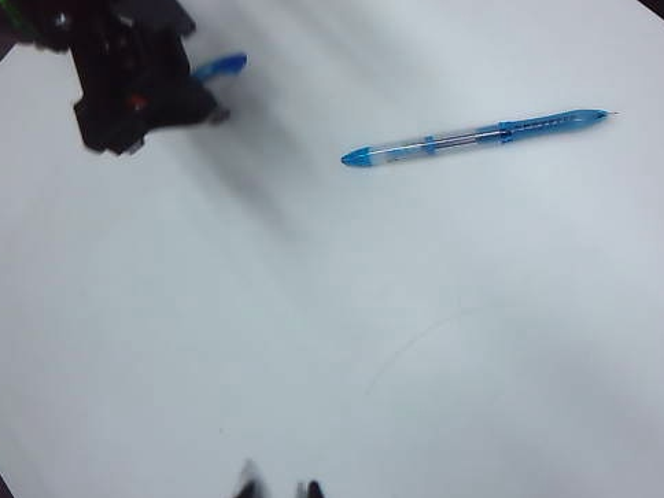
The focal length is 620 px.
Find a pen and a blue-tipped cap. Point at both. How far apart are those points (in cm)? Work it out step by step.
Pen: at (505, 132), depth ≈ 32.8 cm
Blue-tipped cap: at (358, 159), depth ≈ 34.8 cm
Offset across the image ≈ 7.8 cm
Depth offset = 34.8 − 32.8 = 2.0 cm
Straight-line distance = √(offset across the image² + depth offset²) = √(7.8² + 2.0²) = 8.1 cm
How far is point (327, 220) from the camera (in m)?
0.35
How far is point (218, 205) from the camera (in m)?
0.37
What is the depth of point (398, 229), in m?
0.34
